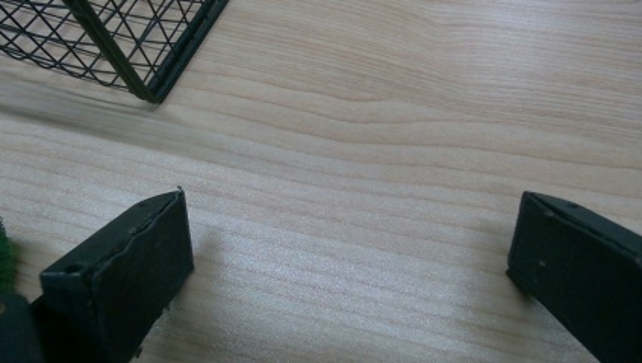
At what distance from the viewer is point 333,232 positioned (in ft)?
0.329

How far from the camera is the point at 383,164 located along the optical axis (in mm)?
110

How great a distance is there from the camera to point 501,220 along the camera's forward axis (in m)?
0.101

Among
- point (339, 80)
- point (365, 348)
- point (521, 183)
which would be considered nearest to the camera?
point (365, 348)

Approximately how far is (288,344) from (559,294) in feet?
0.213

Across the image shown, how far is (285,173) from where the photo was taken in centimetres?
10.9

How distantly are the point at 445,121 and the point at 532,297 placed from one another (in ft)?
0.203

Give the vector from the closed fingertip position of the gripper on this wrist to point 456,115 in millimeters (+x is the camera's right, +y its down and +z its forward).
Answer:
(41, -30, 7)

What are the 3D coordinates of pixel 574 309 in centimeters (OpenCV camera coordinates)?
(5.2, 2.6, 6.7)

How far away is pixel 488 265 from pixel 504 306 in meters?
0.011

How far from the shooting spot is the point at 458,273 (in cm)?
9.4

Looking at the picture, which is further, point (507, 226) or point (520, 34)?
point (520, 34)

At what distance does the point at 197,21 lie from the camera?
0.138 metres

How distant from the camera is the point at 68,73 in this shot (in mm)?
123

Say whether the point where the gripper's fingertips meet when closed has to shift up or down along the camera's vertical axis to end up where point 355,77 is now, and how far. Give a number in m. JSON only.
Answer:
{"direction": "up", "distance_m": 0.047}

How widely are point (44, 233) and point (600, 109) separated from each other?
0.194 meters

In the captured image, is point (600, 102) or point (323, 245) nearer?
point (323, 245)

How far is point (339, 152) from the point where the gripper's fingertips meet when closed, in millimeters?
17

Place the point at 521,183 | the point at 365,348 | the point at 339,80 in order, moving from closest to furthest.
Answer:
the point at 365,348
the point at 521,183
the point at 339,80

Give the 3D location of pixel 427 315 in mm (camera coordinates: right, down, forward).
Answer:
(29, 37, 89)

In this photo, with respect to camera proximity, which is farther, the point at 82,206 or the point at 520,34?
the point at 520,34

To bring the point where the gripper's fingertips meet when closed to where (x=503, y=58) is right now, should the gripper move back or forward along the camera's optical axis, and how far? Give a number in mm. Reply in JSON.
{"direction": "forward", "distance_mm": 19}

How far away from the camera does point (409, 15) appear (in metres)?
0.144

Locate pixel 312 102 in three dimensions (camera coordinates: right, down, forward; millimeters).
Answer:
(-3, -29, 123)

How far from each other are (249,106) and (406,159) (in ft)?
0.197

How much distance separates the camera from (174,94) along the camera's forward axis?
0.410 feet

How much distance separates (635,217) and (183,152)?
0.147 metres
